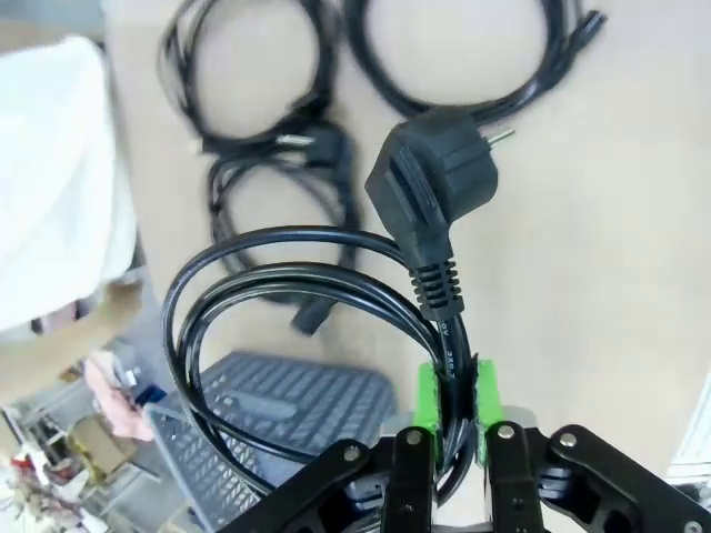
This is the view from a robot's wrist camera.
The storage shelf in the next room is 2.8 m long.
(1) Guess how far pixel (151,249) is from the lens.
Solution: 43.2 cm
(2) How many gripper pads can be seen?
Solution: Two
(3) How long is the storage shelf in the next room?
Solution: The storage shelf in the next room is 2.8 m long.
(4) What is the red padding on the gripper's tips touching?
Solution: The padding is bright green, not red
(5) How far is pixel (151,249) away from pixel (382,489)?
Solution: 42.9 cm
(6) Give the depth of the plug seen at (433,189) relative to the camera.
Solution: 11.2 cm
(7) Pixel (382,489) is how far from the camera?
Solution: 9.2 cm
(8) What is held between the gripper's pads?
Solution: A coiled black cable
